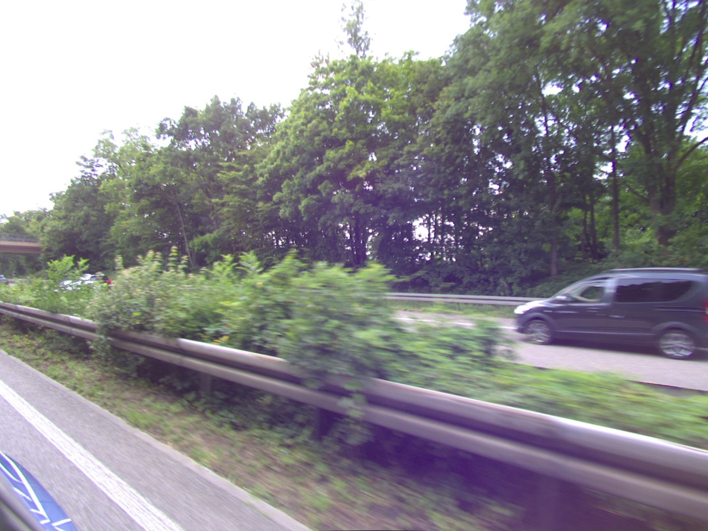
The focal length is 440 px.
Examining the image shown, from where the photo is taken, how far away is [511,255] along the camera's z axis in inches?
775

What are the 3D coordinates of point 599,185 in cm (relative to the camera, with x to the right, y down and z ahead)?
(1021, -321, 1783)

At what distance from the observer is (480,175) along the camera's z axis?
20.4 m

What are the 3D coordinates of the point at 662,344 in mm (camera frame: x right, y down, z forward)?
(6334, 1574, 8745)

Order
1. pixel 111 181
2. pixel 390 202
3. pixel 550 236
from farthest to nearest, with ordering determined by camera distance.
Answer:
pixel 111 181
pixel 390 202
pixel 550 236

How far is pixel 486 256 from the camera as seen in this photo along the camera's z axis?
21.3 metres

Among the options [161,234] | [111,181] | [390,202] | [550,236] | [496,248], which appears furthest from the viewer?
[111,181]

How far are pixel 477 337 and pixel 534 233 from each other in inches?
356

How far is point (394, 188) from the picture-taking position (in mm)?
20800

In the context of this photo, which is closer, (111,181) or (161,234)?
(161,234)

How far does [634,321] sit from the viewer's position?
9024mm

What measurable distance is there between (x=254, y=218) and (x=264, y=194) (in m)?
1.74

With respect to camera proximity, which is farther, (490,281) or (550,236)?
(490,281)

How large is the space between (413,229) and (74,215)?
54.6m

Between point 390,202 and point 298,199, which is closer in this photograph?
point 390,202

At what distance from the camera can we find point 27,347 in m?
9.23

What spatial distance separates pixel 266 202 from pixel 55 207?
50.6 metres

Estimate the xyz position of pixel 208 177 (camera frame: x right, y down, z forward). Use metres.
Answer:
(-10.65, -6.30, 33.08)

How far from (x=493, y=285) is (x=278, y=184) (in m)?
16.8

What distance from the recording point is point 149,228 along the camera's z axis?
46.6 m

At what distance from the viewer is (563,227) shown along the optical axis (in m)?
19.7

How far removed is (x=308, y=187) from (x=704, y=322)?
19.3 metres

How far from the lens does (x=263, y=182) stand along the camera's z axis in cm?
2913
